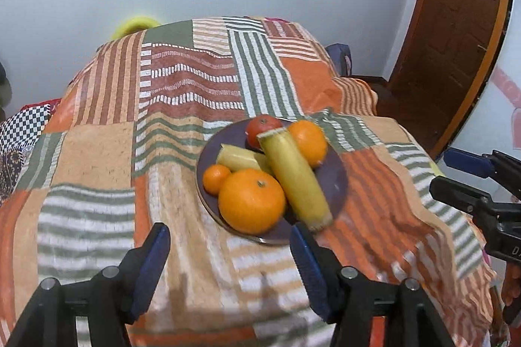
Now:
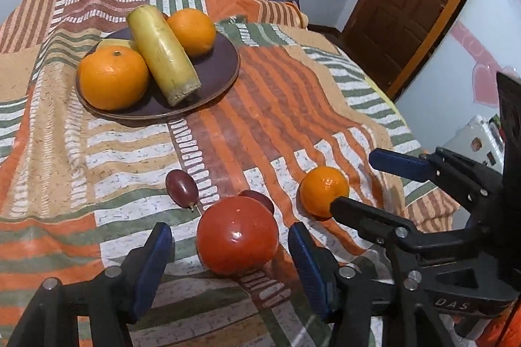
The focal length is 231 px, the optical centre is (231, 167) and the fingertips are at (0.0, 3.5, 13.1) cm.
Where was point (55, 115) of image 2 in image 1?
[189, 230]
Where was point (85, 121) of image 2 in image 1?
[223, 239]
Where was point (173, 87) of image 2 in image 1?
[313, 221]
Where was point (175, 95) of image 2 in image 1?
[314, 227]
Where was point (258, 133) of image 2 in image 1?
[368, 252]
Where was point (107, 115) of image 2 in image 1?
[247, 237]
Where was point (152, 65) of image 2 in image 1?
[293, 197]
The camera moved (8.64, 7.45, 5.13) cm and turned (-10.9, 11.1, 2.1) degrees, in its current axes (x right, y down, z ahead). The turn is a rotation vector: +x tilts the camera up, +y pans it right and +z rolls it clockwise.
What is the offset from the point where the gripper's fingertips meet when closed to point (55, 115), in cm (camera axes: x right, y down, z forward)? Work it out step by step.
In image 1: (189, 230)
Lens distortion: too large to triangulate
Estimated depth ≈ 17.4 cm
Right of the camera ≈ -17.4 cm
Down from the camera ≈ -5.2 cm
Offset = (right, down, depth) - fingertips = (-17.4, -5.2, 17.4) - (0.0, 3.5, 13.1) = (-17.4, -8.7, 4.3) cm
Between the fingers? no
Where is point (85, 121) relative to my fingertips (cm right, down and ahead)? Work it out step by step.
In image 1: (223, 239)
Lens distortion: too large to triangulate
Estimated depth ≈ 18.5 cm
Right of the camera ≈ -13.9 cm
Down from the camera ≈ -4.4 cm
Offset = (right, down, depth) - fingertips = (-13.9, -4.4, 18.5) - (0.0, 3.5, 13.1) = (-13.9, -7.9, 5.4) cm
Between the fingers? no
